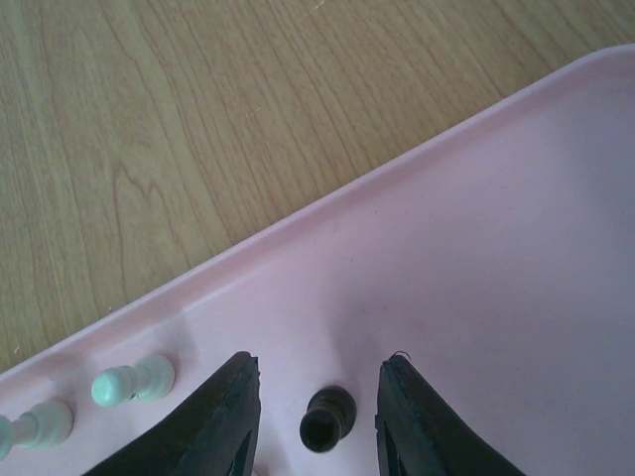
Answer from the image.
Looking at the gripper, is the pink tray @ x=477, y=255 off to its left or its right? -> right
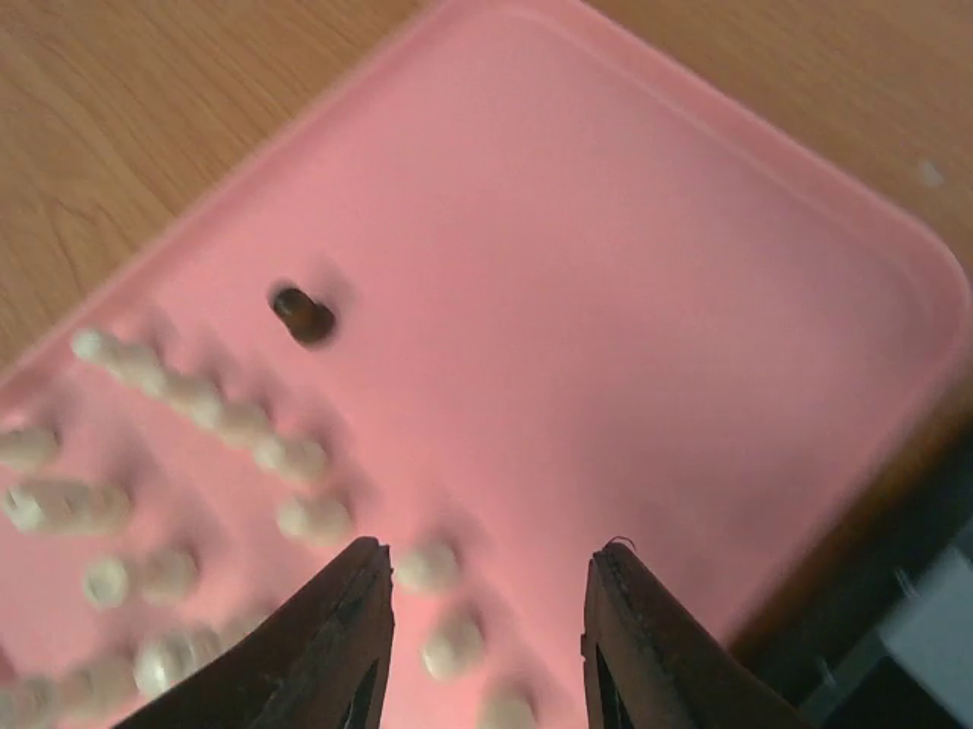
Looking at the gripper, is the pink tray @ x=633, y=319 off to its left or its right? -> right
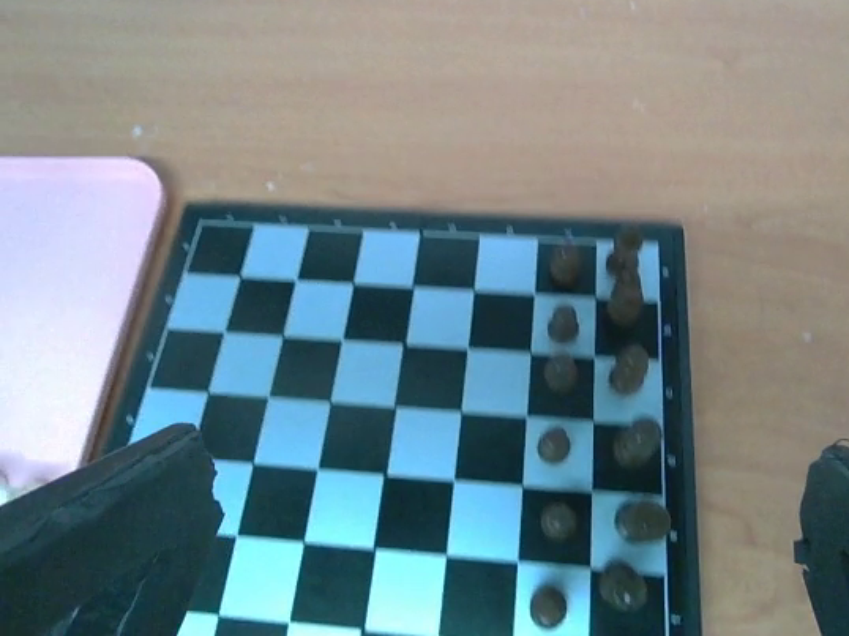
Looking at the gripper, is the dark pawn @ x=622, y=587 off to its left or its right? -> right
